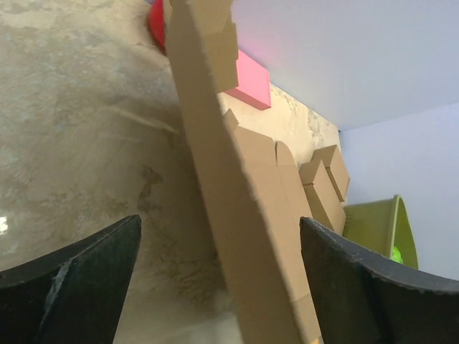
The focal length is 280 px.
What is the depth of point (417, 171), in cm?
85.6
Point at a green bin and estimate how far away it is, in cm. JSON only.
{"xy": [378, 226], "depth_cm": 64.7}
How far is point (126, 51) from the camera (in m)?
0.34
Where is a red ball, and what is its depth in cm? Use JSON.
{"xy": [156, 12], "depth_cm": 35.2}
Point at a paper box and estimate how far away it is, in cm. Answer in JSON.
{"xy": [330, 155], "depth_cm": 69.6}
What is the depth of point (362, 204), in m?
0.76
